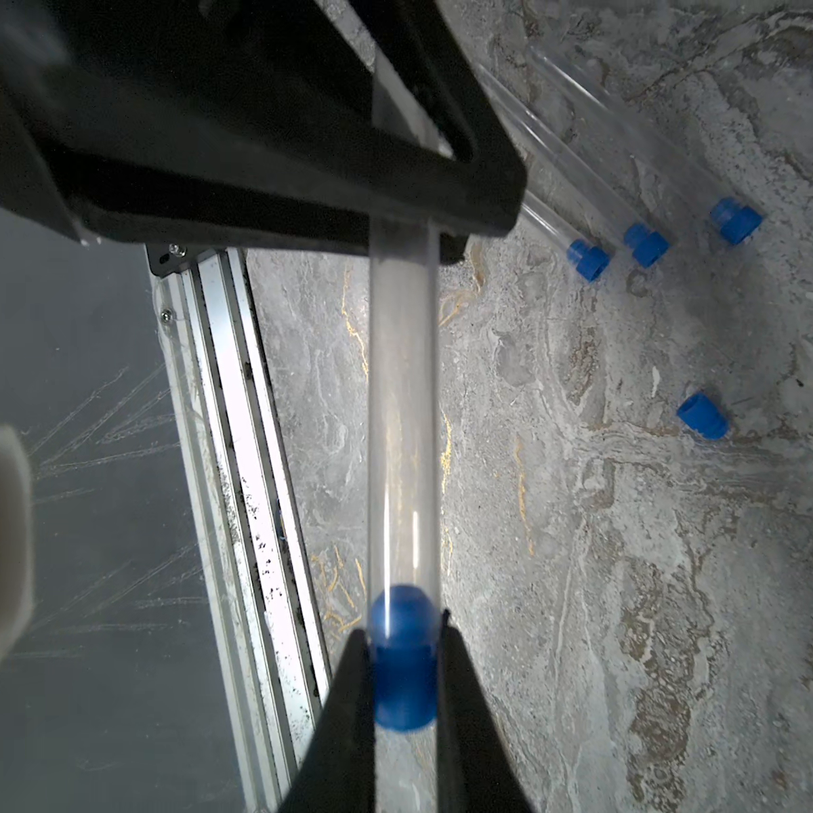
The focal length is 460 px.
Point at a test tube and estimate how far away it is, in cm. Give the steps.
Location: (692, 181)
Endpoints: (532, 44), (750, 233)
Size in the image = √((750 − 532)² + (233 − 44)²) = 289 px
True size ≈ 16.3 cm
Distance from the camera = focal length × true size / size in the image = 460 × 16.3 / 289 = 25.9 cm
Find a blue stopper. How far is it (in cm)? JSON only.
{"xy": [403, 641], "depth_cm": 8.9}
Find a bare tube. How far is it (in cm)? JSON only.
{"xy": [412, 571], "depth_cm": 9.1}
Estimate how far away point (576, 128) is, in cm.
26.5
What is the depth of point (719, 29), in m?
0.242
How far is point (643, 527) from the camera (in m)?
0.245
